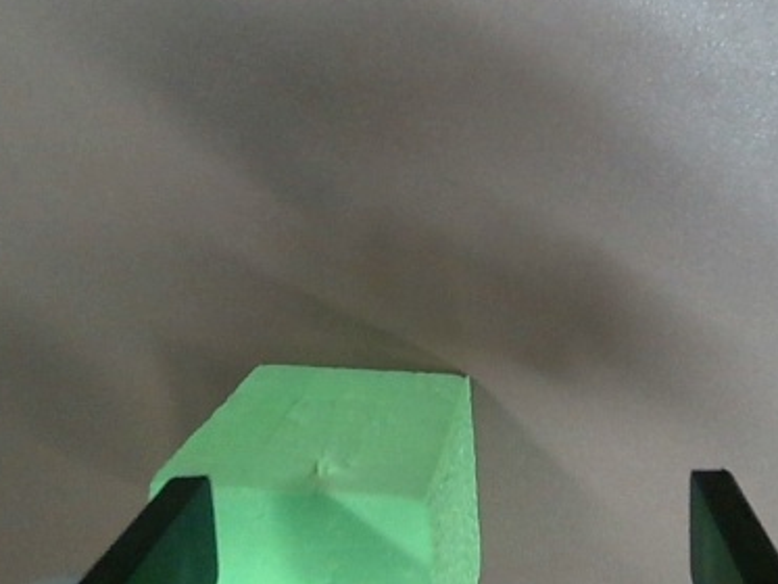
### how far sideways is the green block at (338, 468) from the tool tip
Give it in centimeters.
left 2.4

